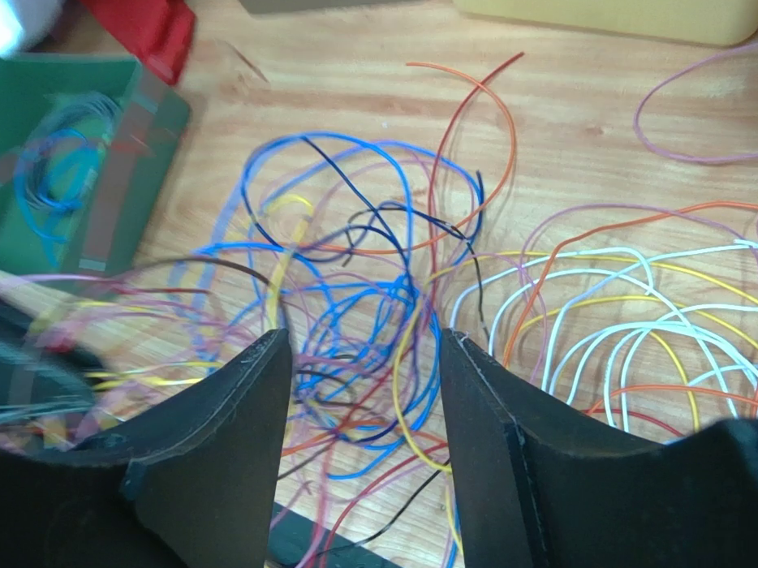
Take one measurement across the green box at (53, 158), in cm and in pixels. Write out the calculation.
Physical size: about 20.8 cm
Opposite edges: (9, 272), (93, 56)
Apparent size = sqrt((93 - 9)^2 + (272 - 56)^2) = 232 px
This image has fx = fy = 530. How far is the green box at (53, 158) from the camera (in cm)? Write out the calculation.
Distance = focal length * physical size / apparent size = 530 * 20.8 / 232 = 47.5 cm
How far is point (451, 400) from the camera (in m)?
0.123
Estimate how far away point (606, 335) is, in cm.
26.4
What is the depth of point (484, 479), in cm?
9.1
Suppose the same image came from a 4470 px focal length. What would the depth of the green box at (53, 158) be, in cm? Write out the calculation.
Distance = focal length * physical size / apparent size = 4470 * 20.8 / 232 = 400.8 cm
